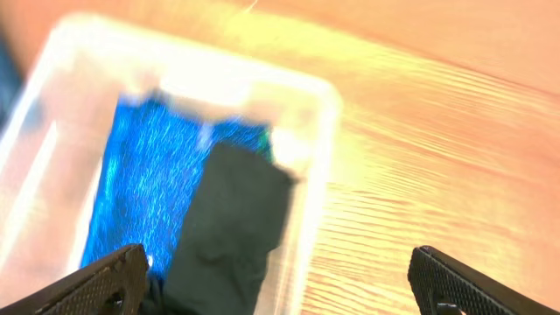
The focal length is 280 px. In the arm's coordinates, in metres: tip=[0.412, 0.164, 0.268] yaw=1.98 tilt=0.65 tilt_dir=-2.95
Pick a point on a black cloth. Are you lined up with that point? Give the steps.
Black cloth: pixel (238, 209)
Spot straight below the gripper: (245, 228)
Offset right in the image ≈ -0.007 m
Offset up in the image ≈ 0.021 m
Image right, in the arm's axes = (cos(yaw), sin(yaw)) = (cos(1.98), sin(1.98)) = (-0.398, 0.917)
Image up, in the arm's axes = (-sin(yaw), cos(yaw)) = (-0.917, -0.398)
Move = offset right × image right + offset up × image up = -0.007 × (-0.398, 0.917) + 0.021 × (-0.917, -0.398) = (-0.016, -0.015) m
Goal = tip + move = (0.412, 0.164) + (-0.016, -0.015) = (0.396, 0.149) m
Length of the move = √((-0.016)² + (-0.015)²) = 0.022 m
Lined up (within 0.02 m)? 0.022 ≥ 0.02, so no
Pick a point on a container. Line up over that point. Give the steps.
Container: pixel (53, 200)
Spot straight below the gripper: (245, 228)
Offset right in the image ≈ -0.229 m
Offset up in the image ≈ 0.028 m
Image right, in the arm's axes = (cos(yaw), sin(yaw)) = (cos(1.98), sin(1.98)) = (-0.398, 0.917)
Image up, in the arm's axes = (-sin(yaw), cos(yaw)) = (-0.917, -0.398)
Move = offset right × image right + offset up × image up = -0.229 × (-0.398, 0.917) + 0.028 × (-0.917, -0.398) = (0.065, -0.221) m
Goal = tip + move = (0.412, 0.164) + (0.065, -0.221) = (0.477, -0.057) m
Length of the move = √(0.065² + (-0.221)²) = 0.230 m
Lined up to begin with (within 0.02 m)? 0.230 ≥ 0.02, so no
